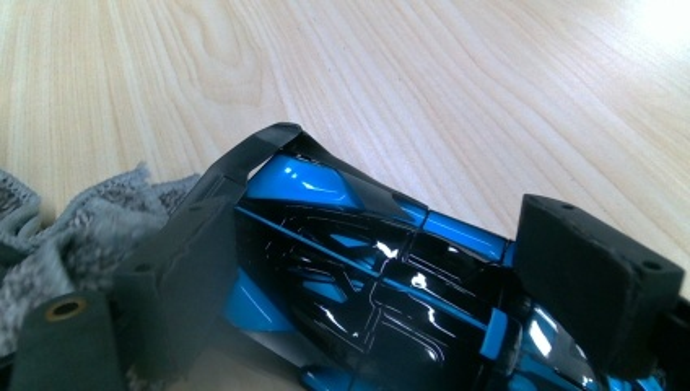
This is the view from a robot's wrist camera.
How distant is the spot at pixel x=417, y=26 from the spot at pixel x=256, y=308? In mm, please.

166

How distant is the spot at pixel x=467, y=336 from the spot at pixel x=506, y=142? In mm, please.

97

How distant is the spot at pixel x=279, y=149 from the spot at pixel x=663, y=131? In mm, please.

163

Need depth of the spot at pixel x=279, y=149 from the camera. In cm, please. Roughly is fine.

11

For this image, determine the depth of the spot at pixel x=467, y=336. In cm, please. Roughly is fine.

8

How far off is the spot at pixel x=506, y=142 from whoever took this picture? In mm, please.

151

